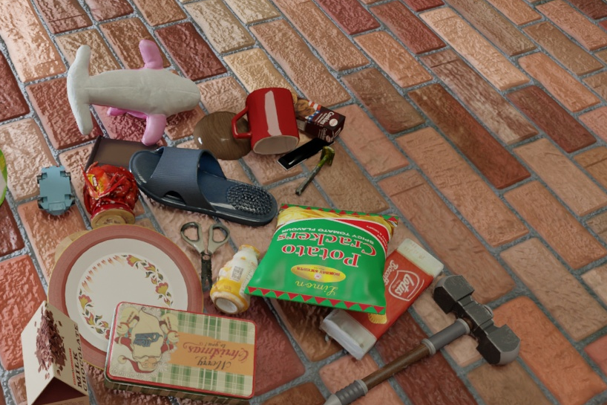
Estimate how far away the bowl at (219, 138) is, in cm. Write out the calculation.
Opposite edges: (193, 140), (249, 140)
Actual size across the view ≈ 10.3 cm
Size in the image = 249 - 193 = 56 px
Focal length ≈ 680 px
Depth = focal length · actual size / size in the image = 680 · 10.3 / 56 = 125.1 cm
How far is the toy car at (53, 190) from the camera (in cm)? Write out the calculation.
Opposite edges: (56, 166), (56, 215)
Actual size across the view ≈ 8.2 cm
Size in the image = 215 - 166 = 49 px
Depth = focal length · actual size / size in the image = 680 · 8.2 / 49 = 113.8 cm
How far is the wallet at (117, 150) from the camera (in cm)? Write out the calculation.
Opposite edges: (92, 148), (157, 147)
Actual size across the view ≈ 11.6 cm
Size in the image = √((157 - 92)² + (148 - 147)²) = 65 px
Depth = focal length · actual size / size in the image = 680 · 11.6 / 65 = 121.4 cm
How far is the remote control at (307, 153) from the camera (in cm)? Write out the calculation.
Opposite edges: (281, 165), (324, 140)
Actual size across the view ≈ 9.3 cm
Size in the image = √((324 - 281)² + (165 - 140)²) = 50 px
Depth = focal length · actual size / size in the image = 680 · 9.3 / 50 = 126.5 cm
